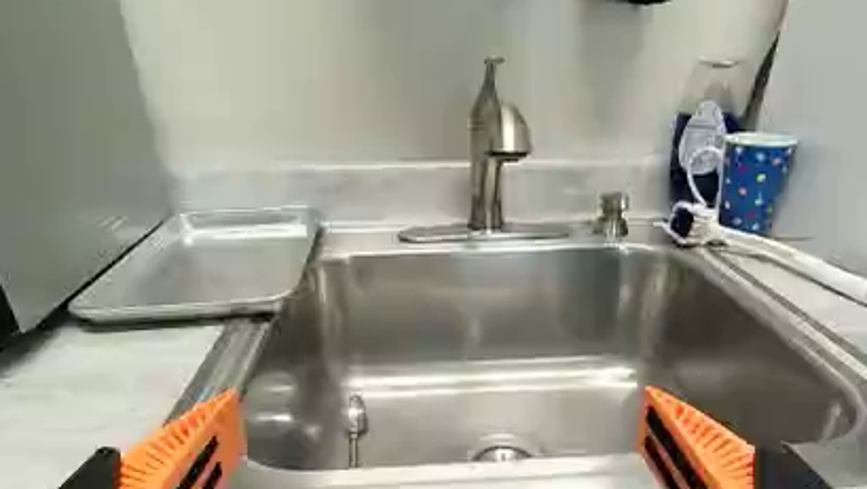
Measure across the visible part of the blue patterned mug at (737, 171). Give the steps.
True span ≈ 13.0 cm
Endpoints: (723, 225), (749, 131)
Span in the image = √((749 − 723)² + (225 − 131)²) = 98 px
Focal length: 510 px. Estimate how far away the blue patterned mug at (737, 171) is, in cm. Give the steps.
Depth = focal length × true span / span in the image = 510 × 13.0 / 98 = 67.7 cm
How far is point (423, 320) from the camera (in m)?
0.752
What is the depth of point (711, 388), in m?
0.641
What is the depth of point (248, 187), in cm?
79.9
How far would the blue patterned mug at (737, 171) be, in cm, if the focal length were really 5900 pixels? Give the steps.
Depth = focal length × true span / span in the image = 5900 × 13.0 / 98 = 782.7 cm
